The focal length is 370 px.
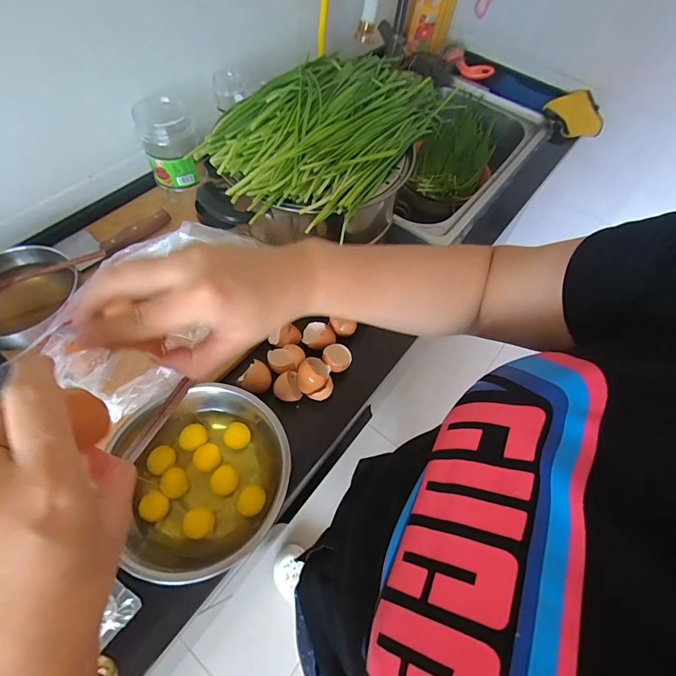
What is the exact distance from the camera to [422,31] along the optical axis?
1090 millimetres

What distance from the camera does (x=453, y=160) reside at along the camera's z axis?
3.360 ft

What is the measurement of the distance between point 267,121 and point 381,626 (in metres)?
0.547

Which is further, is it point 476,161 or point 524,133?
point 476,161

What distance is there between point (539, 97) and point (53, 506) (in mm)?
1251

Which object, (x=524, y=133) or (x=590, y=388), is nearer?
(x=590, y=388)

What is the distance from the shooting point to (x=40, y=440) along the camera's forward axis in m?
0.144

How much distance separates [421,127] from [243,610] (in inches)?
47.90

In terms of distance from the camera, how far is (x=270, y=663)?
3.215 ft

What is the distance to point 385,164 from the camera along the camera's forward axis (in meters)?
0.489

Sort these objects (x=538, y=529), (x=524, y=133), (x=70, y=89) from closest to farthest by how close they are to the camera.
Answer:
1. (x=538, y=529)
2. (x=70, y=89)
3. (x=524, y=133)

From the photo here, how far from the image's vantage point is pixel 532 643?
14.8cm

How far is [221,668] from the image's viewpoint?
3.118 feet

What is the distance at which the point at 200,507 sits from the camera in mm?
453

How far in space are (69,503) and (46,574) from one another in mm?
23

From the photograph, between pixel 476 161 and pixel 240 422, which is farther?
pixel 476 161

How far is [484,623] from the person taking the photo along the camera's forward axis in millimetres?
161

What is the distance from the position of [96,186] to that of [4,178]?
0.122 meters

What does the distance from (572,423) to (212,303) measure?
19.5 cm

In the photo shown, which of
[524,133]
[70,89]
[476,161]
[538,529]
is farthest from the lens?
[476,161]

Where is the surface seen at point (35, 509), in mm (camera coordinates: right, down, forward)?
(-111, 63, 137)

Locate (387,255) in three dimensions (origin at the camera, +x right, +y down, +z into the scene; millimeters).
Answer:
(41, -67, 303)

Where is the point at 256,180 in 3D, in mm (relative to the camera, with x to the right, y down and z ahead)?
(-99, -192, 452)
